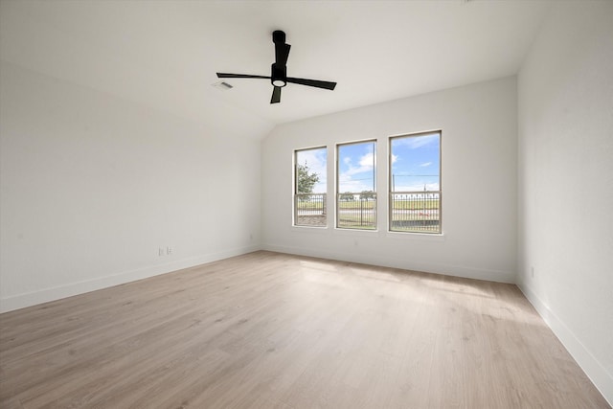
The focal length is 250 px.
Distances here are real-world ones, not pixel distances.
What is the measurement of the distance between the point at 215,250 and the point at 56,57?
3591 mm

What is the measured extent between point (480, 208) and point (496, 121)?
1.31 meters

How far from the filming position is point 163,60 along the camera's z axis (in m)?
3.23

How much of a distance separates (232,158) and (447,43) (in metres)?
4.25

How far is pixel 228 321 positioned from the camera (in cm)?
247

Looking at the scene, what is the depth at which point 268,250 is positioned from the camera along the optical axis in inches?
238

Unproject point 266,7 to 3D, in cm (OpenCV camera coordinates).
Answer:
(-37, -186, 234)

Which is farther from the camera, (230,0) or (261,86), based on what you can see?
(261,86)

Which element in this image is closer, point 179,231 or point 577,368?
point 577,368

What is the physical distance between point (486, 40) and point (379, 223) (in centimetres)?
294

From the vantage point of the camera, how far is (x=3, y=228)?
2.69 meters

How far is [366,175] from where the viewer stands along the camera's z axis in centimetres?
495

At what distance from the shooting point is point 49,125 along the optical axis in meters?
3.02

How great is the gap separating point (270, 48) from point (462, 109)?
3.07 m

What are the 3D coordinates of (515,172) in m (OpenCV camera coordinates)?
(3.00, -0.45, 3.56)

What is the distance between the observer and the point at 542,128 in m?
2.59

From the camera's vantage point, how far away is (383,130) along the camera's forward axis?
4.61 metres

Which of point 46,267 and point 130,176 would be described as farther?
point 130,176

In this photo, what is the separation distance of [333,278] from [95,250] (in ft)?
11.1

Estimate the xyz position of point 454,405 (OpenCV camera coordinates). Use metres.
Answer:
(0.84, 1.15, 1.42)

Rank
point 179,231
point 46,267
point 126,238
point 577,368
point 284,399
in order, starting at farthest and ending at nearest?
point 179,231
point 126,238
point 46,267
point 577,368
point 284,399

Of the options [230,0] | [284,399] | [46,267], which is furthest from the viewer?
[46,267]

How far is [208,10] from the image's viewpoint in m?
2.38
